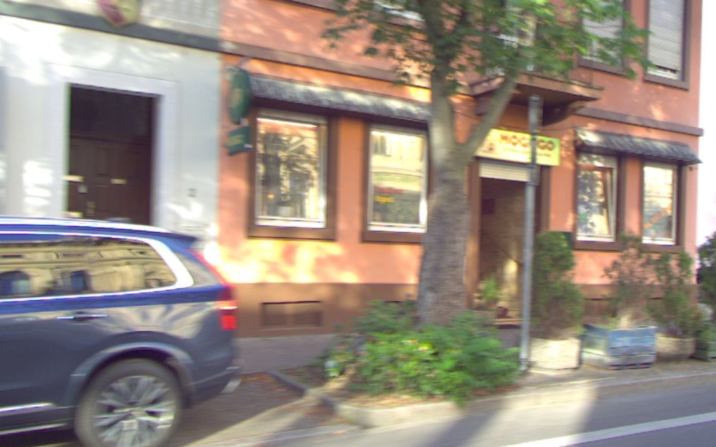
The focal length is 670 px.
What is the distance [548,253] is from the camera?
27.4 ft

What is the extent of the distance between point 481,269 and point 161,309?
1017 cm

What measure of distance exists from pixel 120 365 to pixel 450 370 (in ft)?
11.1

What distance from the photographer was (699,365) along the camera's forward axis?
9385mm

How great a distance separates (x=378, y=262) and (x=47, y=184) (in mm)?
5192

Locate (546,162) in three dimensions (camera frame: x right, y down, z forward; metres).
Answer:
(3.63, -1.13, 13.00)

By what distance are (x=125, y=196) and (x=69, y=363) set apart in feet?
22.6

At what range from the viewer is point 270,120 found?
35.0 feet

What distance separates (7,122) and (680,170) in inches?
533

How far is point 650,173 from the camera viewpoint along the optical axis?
616 inches

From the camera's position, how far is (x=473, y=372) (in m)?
7.19

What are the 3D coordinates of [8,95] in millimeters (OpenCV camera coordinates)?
(-4474, -1565, 8631)

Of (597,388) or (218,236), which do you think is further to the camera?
(218,236)

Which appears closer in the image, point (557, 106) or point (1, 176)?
point (1, 176)

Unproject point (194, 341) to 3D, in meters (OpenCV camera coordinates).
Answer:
(-1.38, 0.95, 5.61)

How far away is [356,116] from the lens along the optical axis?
36.1ft

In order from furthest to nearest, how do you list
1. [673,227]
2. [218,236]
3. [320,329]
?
[673,227] > [320,329] > [218,236]

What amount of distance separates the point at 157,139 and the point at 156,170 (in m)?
0.45

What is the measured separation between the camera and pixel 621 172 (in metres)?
14.3

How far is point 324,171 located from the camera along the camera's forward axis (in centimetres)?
1089

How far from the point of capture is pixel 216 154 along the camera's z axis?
9966 millimetres

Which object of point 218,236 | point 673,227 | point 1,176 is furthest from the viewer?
point 673,227

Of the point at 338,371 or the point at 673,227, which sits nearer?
the point at 338,371
